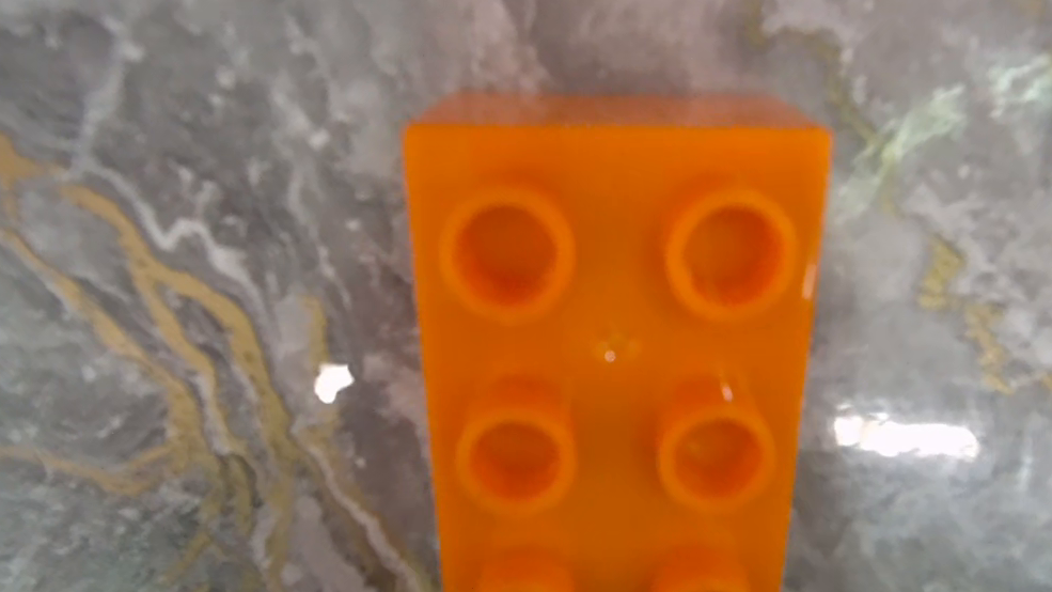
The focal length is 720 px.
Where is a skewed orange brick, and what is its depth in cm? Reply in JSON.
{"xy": [611, 227], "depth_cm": 5.4}
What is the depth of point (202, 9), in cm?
6.6
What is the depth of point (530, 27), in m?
0.067
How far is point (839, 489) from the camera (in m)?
0.087
